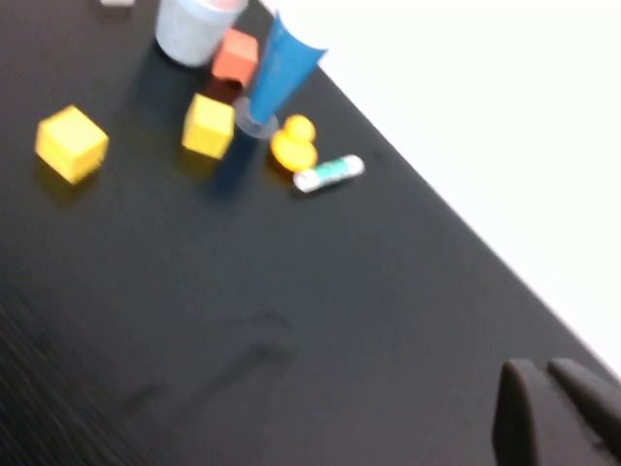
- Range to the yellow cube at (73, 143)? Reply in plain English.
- The yellow cube at (73, 143) is at a depth of 46.7 centimetres.
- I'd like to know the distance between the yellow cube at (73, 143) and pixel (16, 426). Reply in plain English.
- Pixel (16, 426) lies at a distance from the yellow cube at (73, 143) of about 21.5 centimetres.
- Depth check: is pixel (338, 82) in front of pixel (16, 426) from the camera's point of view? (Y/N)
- N
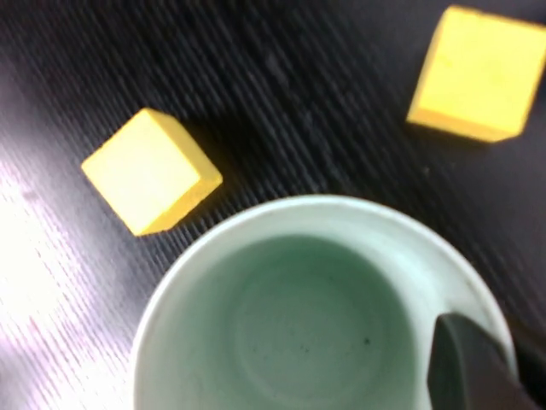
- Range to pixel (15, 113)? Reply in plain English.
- Pixel (15, 113) is at a depth of 25.3 centimetres.
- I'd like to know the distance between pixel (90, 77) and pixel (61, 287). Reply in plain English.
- Pixel (61, 287) lies at a distance from pixel (90, 77) of about 10.3 centimetres.
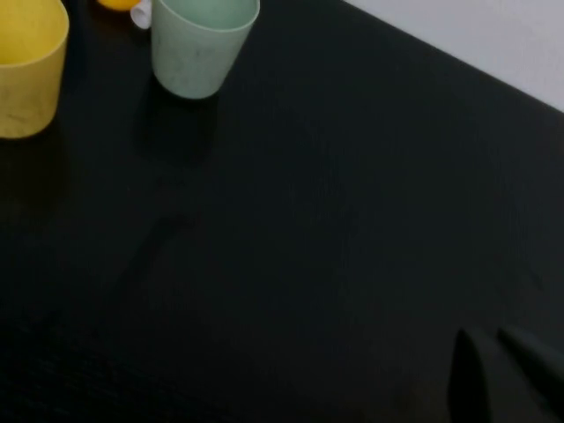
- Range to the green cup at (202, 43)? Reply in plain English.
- The green cup at (202, 43) is at a depth of 39.0 centimetres.
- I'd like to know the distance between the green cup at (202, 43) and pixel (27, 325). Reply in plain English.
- Pixel (27, 325) lies at a distance from the green cup at (202, 43) of about 22.5 centimetres.
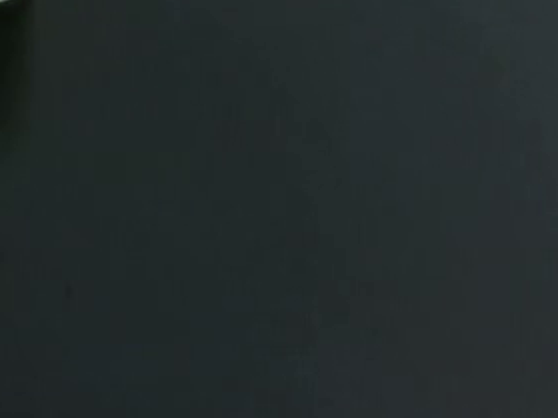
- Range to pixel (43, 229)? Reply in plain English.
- Pixel (43, 229) is at a depth of 41.5 centimetres.
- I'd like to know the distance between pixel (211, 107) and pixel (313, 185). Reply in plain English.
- Pixel (313, 185) lies at a distance from pixel (211, 107) of about 5.1 centimetres.
